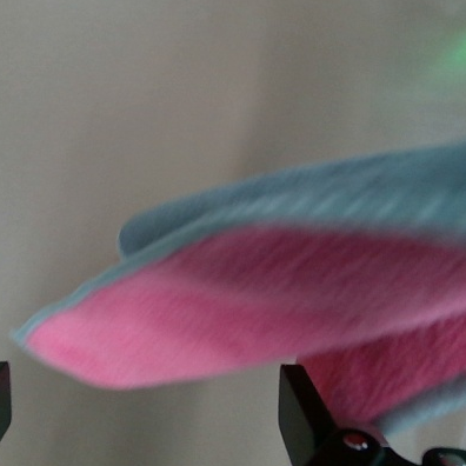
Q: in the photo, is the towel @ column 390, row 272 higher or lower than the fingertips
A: Higher.
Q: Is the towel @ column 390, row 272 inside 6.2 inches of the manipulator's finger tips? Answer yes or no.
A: Yes.
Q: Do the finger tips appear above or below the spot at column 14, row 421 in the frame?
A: Above.
